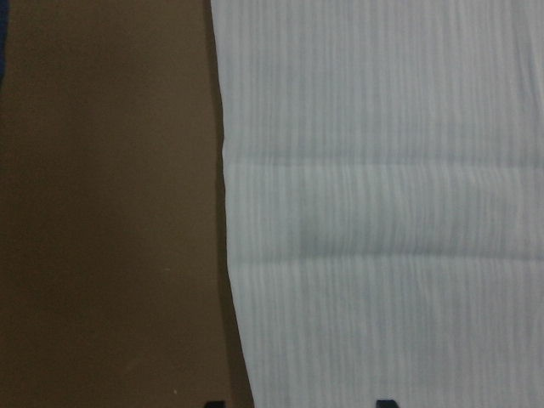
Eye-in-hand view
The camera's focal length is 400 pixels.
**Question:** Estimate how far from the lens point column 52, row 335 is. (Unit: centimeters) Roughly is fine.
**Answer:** Roughly 17 centimeters.

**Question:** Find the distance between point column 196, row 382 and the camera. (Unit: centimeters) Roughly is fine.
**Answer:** Roughly 17 centimeters.

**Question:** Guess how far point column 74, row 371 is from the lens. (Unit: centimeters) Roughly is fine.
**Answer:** Roughly 17 centimeters.

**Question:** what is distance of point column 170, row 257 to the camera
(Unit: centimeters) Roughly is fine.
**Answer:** Roughly 17 centimeters.

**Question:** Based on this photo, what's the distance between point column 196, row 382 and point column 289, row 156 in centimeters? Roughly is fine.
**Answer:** Roughly 11 centimeters.

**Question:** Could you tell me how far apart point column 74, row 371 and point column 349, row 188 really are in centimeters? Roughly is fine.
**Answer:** Roughly 14 centimeters.

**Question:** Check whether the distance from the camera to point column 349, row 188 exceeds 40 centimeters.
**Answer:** No.

